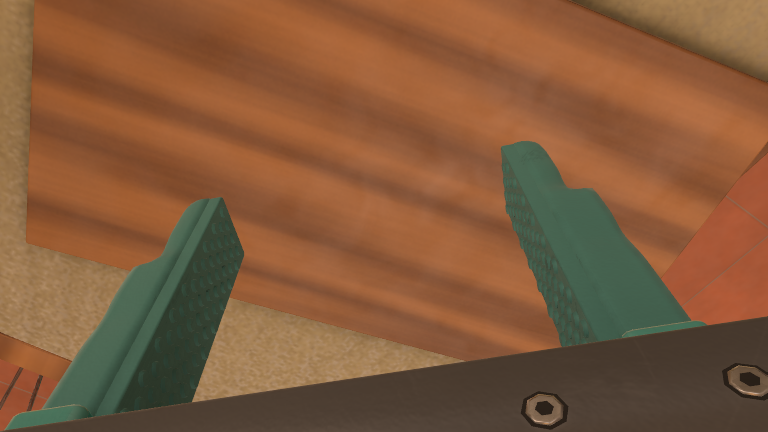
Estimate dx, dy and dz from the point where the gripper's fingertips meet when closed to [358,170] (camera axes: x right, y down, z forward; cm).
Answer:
(-1.1, -2.4, 18.7)

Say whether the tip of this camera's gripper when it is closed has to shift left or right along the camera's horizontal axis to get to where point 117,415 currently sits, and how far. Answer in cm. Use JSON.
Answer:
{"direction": "left", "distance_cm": 2.8}

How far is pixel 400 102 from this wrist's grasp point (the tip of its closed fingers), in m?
0.177

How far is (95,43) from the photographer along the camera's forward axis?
0.300 m

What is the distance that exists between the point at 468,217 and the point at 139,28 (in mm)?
222

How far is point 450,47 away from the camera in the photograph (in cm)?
30.2

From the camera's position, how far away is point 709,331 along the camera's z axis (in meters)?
0.062

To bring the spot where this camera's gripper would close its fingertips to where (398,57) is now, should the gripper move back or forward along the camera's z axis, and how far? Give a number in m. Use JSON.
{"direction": "forward", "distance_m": 0.152}

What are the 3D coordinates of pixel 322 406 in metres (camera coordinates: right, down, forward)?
(-0.007, 0.022, 0.064)

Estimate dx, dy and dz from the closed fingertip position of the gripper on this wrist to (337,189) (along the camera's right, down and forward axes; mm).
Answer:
(-24, -13, 194)

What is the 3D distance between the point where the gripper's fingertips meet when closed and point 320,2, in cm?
17.7

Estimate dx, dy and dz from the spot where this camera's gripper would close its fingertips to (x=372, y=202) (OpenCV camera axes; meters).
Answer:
(-0.002, -0.005, 0.199)

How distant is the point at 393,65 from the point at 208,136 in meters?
0.118

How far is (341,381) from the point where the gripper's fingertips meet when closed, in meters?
0.089

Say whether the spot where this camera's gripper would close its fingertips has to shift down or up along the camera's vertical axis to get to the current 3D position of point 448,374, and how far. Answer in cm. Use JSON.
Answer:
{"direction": "down", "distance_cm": 2.2}

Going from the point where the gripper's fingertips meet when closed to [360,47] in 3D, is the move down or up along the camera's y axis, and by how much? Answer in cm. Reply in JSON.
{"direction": "up", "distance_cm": 8.9}

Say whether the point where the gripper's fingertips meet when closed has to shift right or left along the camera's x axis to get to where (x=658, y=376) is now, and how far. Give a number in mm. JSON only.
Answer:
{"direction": "right", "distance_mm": 34}

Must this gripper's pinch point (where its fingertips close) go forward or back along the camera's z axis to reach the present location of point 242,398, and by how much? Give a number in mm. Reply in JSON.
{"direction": "back", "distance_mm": 85}

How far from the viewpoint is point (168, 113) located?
1.051ft

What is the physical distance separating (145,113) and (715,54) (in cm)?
33.3
